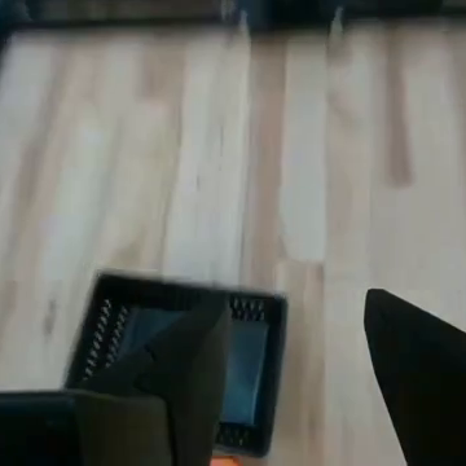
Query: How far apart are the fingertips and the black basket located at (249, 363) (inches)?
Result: 10.2 in away.
